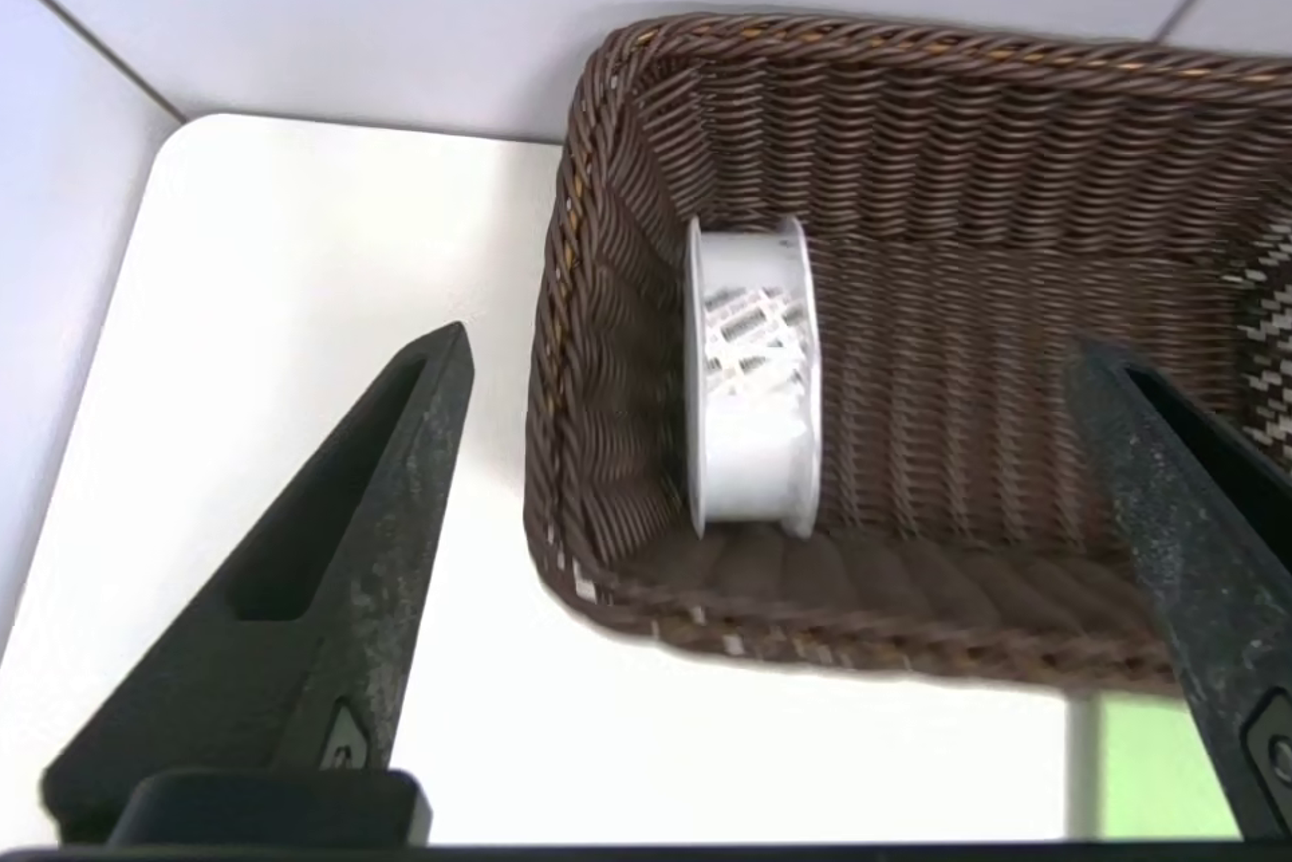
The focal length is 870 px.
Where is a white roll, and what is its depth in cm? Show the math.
Position in the image: (749, 380)
Edge pixels: (752, 232), (752, 520)
Size in the image = 520 - 232 = 288 px
Actual size ~ 8.9 cm
Depth = focal length * actual size / size in the image = 870 * 8.9 / 288 = 26.9 cm
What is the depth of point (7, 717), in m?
0.341
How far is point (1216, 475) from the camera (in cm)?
9.7
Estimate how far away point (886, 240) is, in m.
0.371
